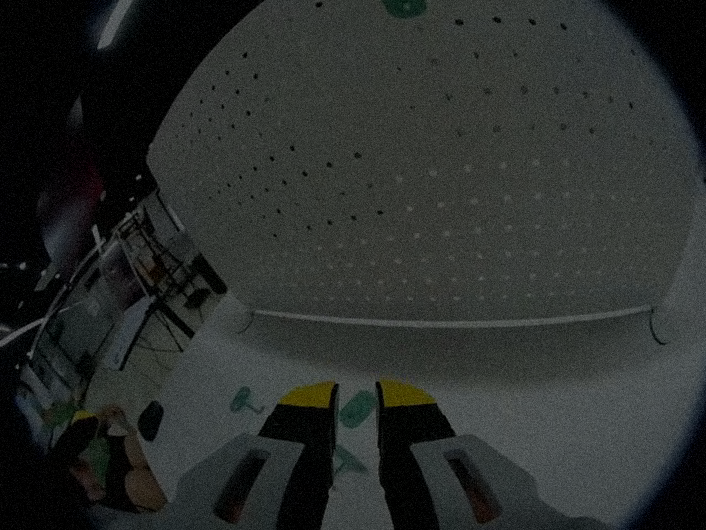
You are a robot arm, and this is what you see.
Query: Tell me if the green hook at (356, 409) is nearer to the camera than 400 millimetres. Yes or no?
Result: Yes
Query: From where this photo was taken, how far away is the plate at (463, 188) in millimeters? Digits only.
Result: 145
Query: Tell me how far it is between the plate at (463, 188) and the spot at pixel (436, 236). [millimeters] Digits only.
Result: 49
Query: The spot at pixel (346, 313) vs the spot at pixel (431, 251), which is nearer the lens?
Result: spot at pixel (431, 251)
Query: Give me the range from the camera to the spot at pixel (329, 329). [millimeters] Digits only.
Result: 323
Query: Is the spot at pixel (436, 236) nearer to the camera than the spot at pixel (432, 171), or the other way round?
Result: spot at pixel (432, 171)
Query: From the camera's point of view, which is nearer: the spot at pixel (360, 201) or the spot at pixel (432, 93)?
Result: spot at pixel (432, 93)
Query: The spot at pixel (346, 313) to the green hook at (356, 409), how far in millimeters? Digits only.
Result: 130
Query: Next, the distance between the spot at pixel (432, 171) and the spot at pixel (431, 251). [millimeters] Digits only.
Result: 71
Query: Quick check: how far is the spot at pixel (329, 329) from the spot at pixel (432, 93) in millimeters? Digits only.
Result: 301
